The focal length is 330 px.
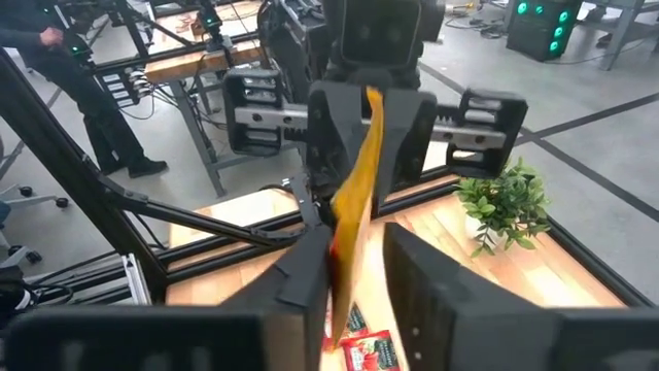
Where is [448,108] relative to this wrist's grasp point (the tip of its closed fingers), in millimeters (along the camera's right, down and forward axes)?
(65, -65, 99)

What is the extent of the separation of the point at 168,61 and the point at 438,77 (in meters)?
2.20

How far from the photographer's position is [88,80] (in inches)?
67.31

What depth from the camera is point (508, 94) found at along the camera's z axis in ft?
0.65

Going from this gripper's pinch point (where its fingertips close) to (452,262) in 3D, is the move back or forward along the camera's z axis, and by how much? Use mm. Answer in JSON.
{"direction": "back", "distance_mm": 33}

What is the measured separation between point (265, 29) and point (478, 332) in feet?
1.88

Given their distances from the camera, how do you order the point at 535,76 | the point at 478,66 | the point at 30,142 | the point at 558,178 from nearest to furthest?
1. the point at 30,142
2. the point at 558,178
3. the point at 535,76
4. the point at 478,66

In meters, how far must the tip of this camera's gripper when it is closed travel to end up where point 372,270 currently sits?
0.53

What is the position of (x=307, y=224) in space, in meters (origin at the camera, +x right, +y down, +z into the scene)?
(-0.041, 0.082, 0.681)

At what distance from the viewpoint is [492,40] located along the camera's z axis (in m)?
3.34

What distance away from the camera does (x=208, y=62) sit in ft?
5.16

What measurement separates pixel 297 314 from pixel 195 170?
7.836 feet

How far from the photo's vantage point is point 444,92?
8.857 ft

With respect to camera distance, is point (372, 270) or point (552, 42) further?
point (552, 42)

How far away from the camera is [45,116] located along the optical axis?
40.7cm

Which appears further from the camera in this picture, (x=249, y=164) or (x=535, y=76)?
(x=535, y=76)

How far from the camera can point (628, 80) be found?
8.120 feet

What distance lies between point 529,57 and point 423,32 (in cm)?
343.7

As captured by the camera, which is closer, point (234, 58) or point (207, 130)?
point (234, 58)

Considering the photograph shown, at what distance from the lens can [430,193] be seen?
72.6 centimetres

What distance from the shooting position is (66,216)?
2.09 m

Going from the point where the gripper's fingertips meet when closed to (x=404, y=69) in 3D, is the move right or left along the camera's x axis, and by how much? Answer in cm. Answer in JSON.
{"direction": "right", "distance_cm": 3.9}

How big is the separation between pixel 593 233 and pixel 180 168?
7.868 ft

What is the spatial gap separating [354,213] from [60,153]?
1.610 feet

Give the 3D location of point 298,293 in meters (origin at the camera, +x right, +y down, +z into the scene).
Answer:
(-0.005, 0.020, 0.062)

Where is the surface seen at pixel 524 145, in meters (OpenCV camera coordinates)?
(1.239, -0.238, 2.089)

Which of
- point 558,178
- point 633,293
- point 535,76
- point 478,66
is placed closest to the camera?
point 633,293
